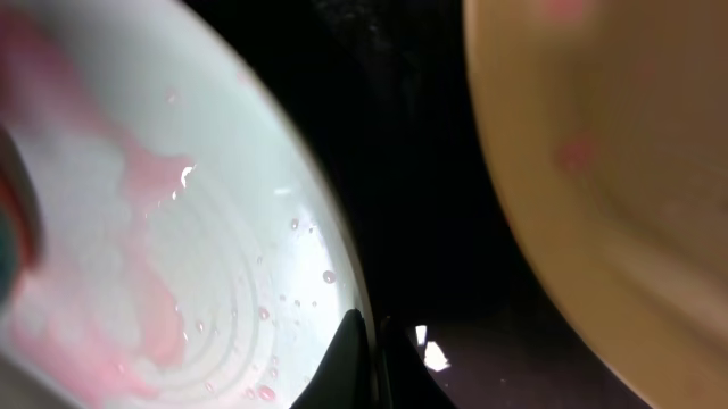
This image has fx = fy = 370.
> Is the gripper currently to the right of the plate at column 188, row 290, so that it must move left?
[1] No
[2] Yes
2
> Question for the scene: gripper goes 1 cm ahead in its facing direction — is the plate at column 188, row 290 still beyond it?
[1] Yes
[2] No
1
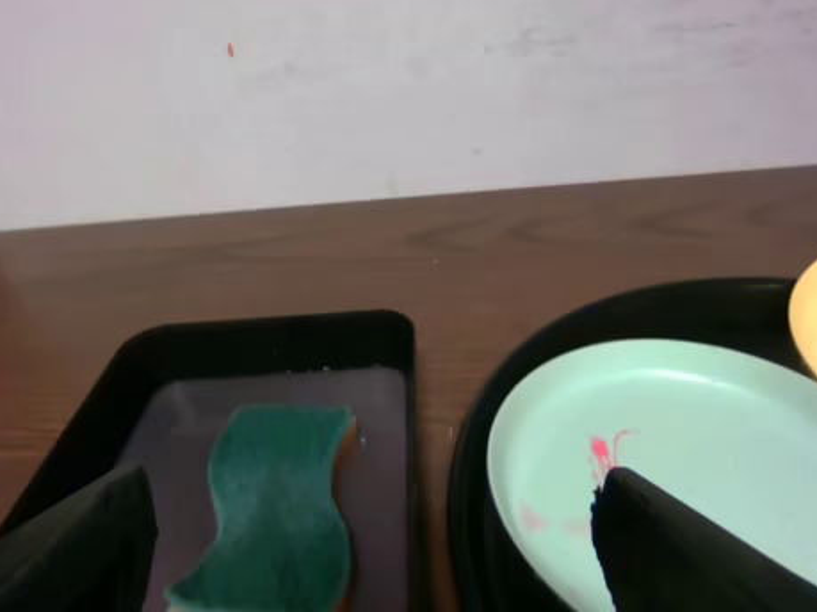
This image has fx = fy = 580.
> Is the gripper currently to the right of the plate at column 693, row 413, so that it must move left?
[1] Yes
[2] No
2
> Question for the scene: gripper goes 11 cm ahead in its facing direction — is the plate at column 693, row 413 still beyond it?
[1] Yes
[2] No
1
